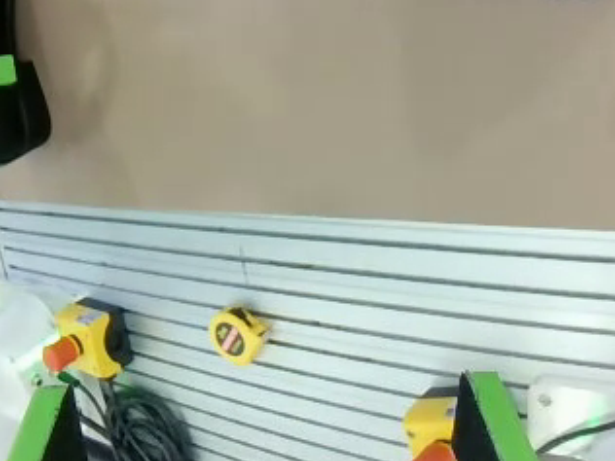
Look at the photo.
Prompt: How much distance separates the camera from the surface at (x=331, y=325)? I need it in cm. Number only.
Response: 67.5

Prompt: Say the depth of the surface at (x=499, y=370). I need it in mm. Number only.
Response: 585

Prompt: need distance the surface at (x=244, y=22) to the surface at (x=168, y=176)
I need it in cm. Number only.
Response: 14.3

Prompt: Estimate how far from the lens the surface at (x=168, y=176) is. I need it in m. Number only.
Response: 0.523

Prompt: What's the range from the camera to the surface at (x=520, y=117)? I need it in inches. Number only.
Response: 14.2

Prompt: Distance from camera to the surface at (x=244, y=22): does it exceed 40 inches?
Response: nope

